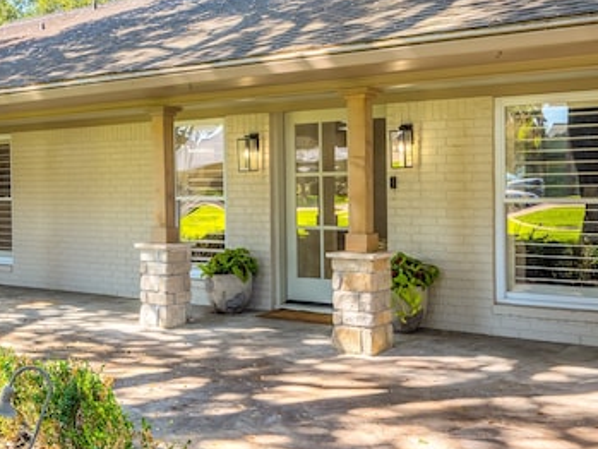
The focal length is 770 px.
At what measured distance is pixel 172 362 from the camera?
6.95 metres

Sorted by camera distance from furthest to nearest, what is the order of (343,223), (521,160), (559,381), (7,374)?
(343,223) → (521,160) → (559,381) → (7,374)

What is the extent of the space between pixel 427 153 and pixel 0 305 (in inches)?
233

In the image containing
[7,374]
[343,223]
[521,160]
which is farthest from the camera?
[343,223]

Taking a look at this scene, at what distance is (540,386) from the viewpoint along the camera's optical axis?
6.08 m

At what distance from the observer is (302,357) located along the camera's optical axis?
706 cm

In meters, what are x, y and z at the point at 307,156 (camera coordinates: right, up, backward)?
(0.10, 0.84, -9.49)

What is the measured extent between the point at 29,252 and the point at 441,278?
22.1 feet

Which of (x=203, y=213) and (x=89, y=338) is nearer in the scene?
(x=89, y=338)

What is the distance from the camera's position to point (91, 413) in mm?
3982

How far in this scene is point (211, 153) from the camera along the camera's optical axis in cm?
1016

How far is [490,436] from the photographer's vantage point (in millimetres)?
4969

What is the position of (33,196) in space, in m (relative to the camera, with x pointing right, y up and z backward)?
(-4.11, 0.44, -11.78)

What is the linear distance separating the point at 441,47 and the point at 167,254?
4159 millimetres

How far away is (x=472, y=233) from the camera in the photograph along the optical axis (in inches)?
318

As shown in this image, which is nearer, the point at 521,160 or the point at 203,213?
the point at 521,160

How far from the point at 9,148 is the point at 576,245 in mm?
8804

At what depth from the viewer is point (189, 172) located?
10433 mm

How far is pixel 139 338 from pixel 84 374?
3819 mm

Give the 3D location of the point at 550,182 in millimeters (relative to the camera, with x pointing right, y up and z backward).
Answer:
(2470, 419, -7666)

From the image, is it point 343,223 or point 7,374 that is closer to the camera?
point 7,374

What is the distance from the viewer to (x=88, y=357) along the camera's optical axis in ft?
23.5

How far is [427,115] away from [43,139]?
625cm
